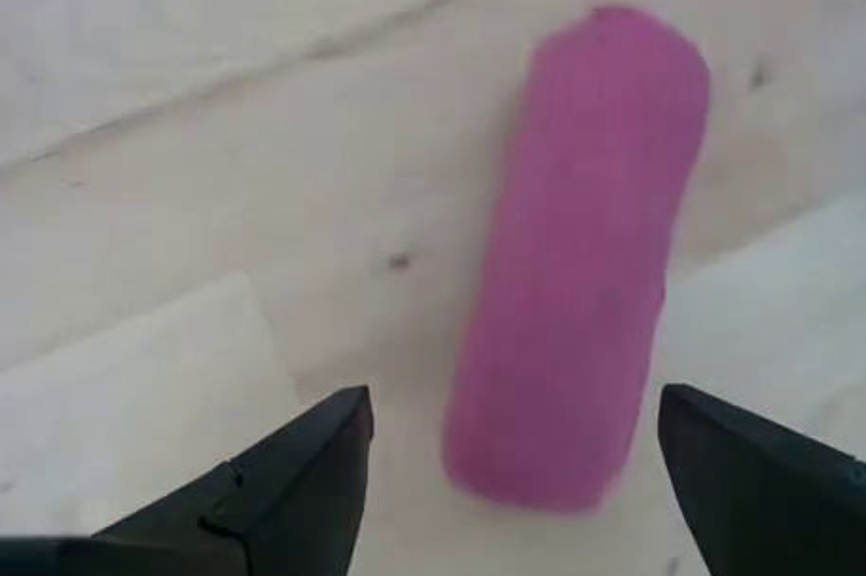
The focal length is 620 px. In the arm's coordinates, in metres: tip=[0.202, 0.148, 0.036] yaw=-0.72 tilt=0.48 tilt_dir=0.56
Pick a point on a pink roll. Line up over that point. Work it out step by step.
Pink roll: pixel (578, 262)
Spot straight below the gripper: (479, 395)
Offset right in the picture ≈ 0.023 m
Offset up in the picture ≈ 0.031 m
Picture right, in the arm's axes = (cos(yaw), sin(yaw)) = (cos(-0.72), sin(-0.72)) = (0.752, -0.659)
Picture up, in the arm's axes = (-sin(yaw), cos(yaw)) = (0.659, 0.752)
Move = offset right × picture right + offset up × picture up = 0.023 × (0.752, -0.659) + 0.031 × (0.659, 0.752) = (0.038, 0.008) m
New position = tip + move = (0.202, 0.148) + (0.038, 0.008) = (0.240, 0.156) m
Distance to move = √(0.038² + 0.008²) = 0.039 m
Lined up to begin with (within 0.02 m)? 0.039 ≥ 0.02, so no
